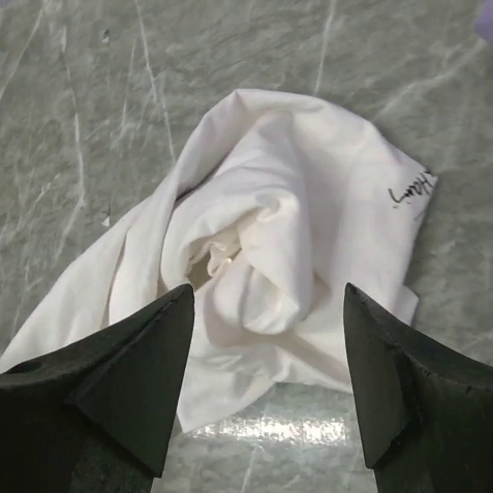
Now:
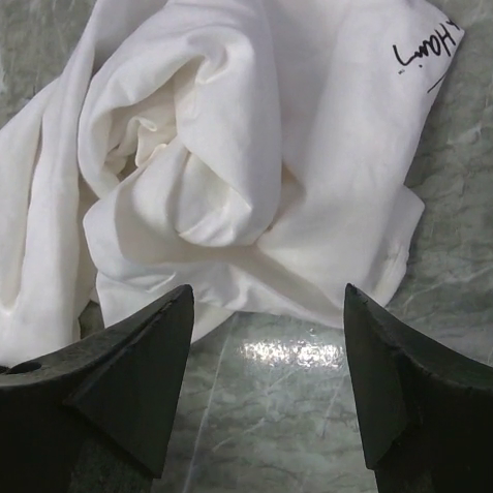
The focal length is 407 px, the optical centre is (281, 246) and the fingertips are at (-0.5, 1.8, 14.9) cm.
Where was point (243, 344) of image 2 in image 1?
[281, 410]
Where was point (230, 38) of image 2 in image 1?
[283, 195]
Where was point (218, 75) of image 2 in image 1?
[273, 217]
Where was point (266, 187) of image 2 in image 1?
[305, 291]
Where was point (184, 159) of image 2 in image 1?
[249, 273]
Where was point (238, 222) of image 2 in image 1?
[288, 317]
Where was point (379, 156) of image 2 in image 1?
[384, 266]
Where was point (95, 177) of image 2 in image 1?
[177, 281]
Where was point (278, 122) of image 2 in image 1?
[313, 245]
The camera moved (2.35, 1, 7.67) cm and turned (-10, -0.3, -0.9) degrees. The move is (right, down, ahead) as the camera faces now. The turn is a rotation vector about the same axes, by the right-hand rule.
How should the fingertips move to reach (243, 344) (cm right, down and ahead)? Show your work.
Match in image 1: (281, 410)
Lens distortion: small
With the camera's turn undone = (281, 410) rotated by (10, 0.3, 0.9) degrees = (281, 332)
Shift in x = 281 - 243 = 38 px
Pixels from centre = 281 - 281 = 0 px
Depth = (focal length * move right - pixels from centre * move ahead) / shift = (407 * 2.35 - 0 * 7.67) / 38 = (956.45 - 0) / 38 = 956.45 / 38 = 25.2 cm
Right of the camera = (x - centre x) * depth / focal length = (243 - 281) * 25.2 / 407 = -2.4 cm
Down from the camera = (y - centre y) * depth / focal length = (344 - 246) * 25.2 / 407 = 6.1 cm
From the fingertips = (right, down, depth) - fingertips = (-2.4, 6.1, 25.2) - (-0.5, 1.8, 14.9) = (-1.9, 4.3, 10.3) cm
Would closing now pinch that exact spot? no
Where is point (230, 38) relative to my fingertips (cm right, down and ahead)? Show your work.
Match in image 1: (283, 195)
Lens distortion: small
With the camera's turn undone = (283, 195) rotated by (10, 0.3, 0.9) degrees = (287, 121)
Shift in y = 121 - 38 = 83 px
Pixels from centre = 121 - 246 = -125 px
Depth = (focal length * move down - pixels from centre * move ahead) / shift = (407 * 1 - (-125) * 7.67) / 83 = (407 - (-958.75)) / 83 = 1365.75 / 83 = 16.5 cm
Right of the camera = (x - centre x) * depth / focal length = (230 - 281) * 16.5 / 407 = -2.1 cm
Down from the camera = (y - centre y) * depth / focal length = (38 - 246) * 16.5 / 407 = -8.4 cm
From the fingertips = (right, down, depth) - fingertips = (-2.1, -8.4, 16.5) - (-0.5, 1.8, 14.9) = (-1.6, -10.2, 1.6) cm
Would closing now pinch that exact spot? no
